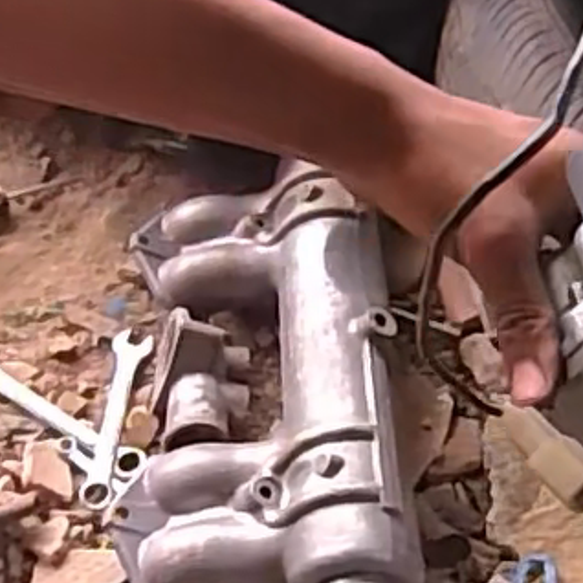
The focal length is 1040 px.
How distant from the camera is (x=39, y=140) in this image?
2.926 ft

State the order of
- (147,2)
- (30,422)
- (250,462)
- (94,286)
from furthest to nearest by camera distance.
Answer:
1. (94,286)
2. (30,422)
3. (250,462)
4. (147,2)

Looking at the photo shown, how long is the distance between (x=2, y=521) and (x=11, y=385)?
0.11 metres

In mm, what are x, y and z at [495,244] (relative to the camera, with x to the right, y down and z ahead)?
(70, -16, 355)

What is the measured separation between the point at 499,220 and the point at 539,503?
0.32m

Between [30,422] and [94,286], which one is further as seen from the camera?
[94,286]

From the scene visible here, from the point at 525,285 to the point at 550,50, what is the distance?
358mm

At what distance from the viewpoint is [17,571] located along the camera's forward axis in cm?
64.2

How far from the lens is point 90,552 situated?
64.0 cm

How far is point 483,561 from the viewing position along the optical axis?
2.044ft

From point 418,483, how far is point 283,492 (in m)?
0.10

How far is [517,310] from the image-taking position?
0.36m

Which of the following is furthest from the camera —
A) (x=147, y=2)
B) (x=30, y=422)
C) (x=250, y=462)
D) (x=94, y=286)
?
(x=94, y=286)

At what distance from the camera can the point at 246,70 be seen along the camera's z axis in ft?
1.18

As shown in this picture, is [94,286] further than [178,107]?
Yes

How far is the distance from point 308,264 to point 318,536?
201 mm

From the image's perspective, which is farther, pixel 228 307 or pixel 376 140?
pixel 228 307

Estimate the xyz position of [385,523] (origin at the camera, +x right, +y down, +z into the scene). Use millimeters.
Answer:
(51, 125, 559)

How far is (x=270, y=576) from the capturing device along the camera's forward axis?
58.6cm

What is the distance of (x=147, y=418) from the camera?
707 mm

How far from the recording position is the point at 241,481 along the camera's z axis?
620mm

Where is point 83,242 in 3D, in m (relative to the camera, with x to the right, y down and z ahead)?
(-0.160, -0.037, 0.819)

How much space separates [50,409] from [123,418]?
0.162ft
